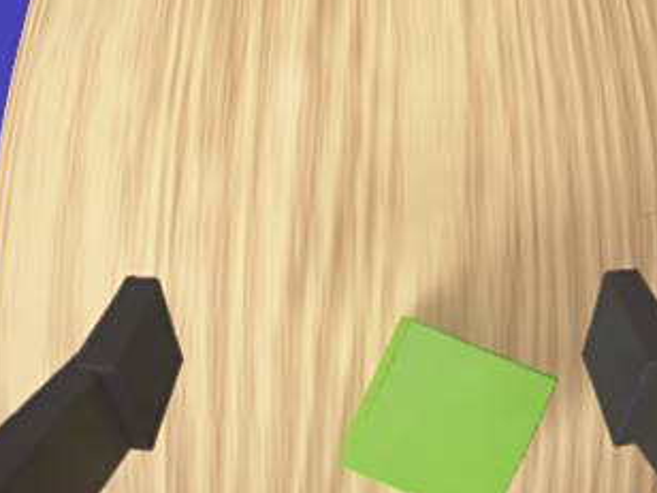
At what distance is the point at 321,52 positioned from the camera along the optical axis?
165mm

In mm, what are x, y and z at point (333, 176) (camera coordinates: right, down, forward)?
(1, -20, 160)

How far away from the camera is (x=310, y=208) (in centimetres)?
16.0

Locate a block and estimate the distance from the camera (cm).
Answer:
[446,421], 11.6 cm

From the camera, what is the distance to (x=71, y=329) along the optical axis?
160mm

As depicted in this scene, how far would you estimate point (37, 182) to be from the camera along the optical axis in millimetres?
166

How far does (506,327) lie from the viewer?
0.500 feet

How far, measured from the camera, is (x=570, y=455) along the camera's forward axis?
14.7 cm

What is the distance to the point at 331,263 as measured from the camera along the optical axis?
6.21 inches

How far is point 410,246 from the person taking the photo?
0.514 feet

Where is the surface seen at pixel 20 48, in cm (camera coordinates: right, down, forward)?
(-10.9, -6.6, 17.3)
